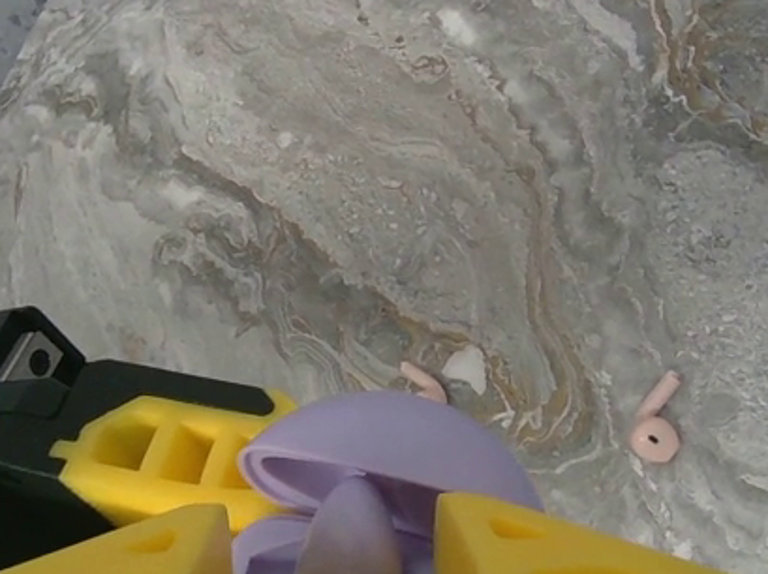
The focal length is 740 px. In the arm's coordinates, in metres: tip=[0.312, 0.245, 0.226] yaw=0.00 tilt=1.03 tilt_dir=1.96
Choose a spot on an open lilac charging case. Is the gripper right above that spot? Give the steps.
Open lilac charging case: pixel (378, 430)
Going straight down, the gripper lands at: (354, 534)
Offset right in the picture ≈ 0.001 m
Offset up in the picture ≈ 0.015 m
Picture right, in the arm's axes = (cos(yaw), sin(yaw)) = (cos(0.00), sin(0.00)) = (1.000, 0.000)
Picture up, in the arm's axes = (-sin(yaw), cos(yaw)) = (0.000, 1.000)
Move = offset right * picture right + offset up * picture up = 0.001 * (1.000, 0.000) + 0.015 * (0.000, 1.000) = (0.001, 0.015) m
New position = tip + move = (0.312, 0.245) + (0.001, 0.015) = (0.313, 0.260) m
Distance to move = sqrt(0.001^2 + 0.015^2) = 0.015 m
Lined up (within 0.02 m)? 0.015 < 0.02, so yes
